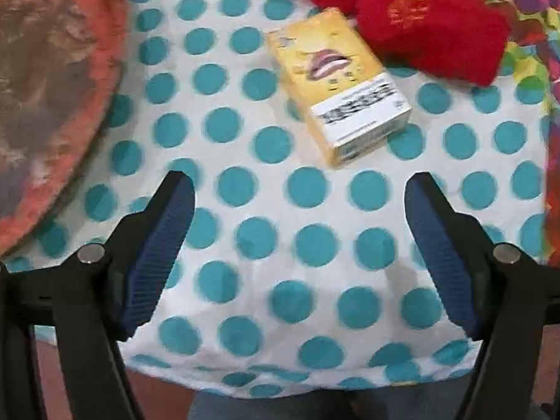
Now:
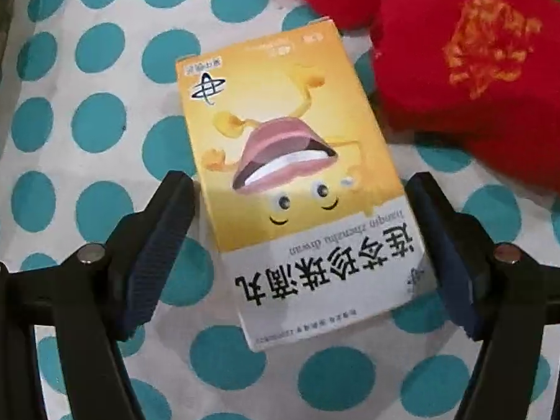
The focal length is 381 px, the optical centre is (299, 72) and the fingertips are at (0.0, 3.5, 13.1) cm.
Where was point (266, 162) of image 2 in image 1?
[321, 66]
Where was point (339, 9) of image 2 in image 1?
[335, 3]
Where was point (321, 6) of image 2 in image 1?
[325, 4]
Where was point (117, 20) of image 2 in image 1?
[207, 25]
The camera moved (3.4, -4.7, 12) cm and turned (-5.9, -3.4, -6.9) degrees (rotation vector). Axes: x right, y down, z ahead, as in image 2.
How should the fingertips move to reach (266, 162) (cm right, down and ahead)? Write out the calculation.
Match in image 1: (321, 66)
Lens distortion: small
Without the rotation = (321, 66) rotated by (5.9, 3.4, 6.9) degrees = (347, 31)
Disparity in y = 31 - 162 = -131 px
Pixels from centre = 31 - 72 = -41 px
Depth = (focal length * move down - pixels from centre * move ahead) / disparity = (381 * (-4.7) - (-41) * 12) / (-131) = (-1790.7 - (-492)) / (-131) = -1298.7 / (-131) = 9.9 cm
Right of the camera = (x - centre x) * depth / focal length = (266 - 299) * 9.9 / 381 = -0.9 cm
Down from the camera = (y - centre y) * depth / focal length = (162 - 72) * 9.9 / 381 = 2.3 cm
Offset = (right, down, depth) - fingertips = (-0.9, 2.3, 9.9) - (0.0, 3.5, 13.1) = (-0.9, -1.2, -3.2) cm
If I closed now, would that point be between the fingertips? no
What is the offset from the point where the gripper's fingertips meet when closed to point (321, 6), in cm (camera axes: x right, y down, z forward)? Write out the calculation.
Match in image 1: (325, 4)
Lens distortion: small
Without the rotation = (325, 4) rotated by (5.9, 3.4, 6.9) degrees = (359, -33)
Disparity in y = -33 - 6 = -39 px
Pixels from centre = -33 - 72 = -105 px
Depth = (focal length * move down - pixels from centre * move ahead) / disparity = (381 * (-4.7) - (-105) * 12) / (-39) = (-1790.7 - (-1260)) / (-39) = -530.7 / (-39) = 13.6 cm
Right of the camera = (x - centre x) * depth / focal length = (321 - 299) * 13.6 / 381 = 0.8 cm
Down from the camera = (y - centre y) * depth / focal length = (6 - 72) * 13.6 / 381 = -2.4 cm
Offset = (right, down, depth) - fingertips = (0.8, -2.4, 13.6) - (0.0, 3.5, 13.1) = (0.8, -5.9, 0.5) cm
If I closed now, would that point be between the fingertips? no
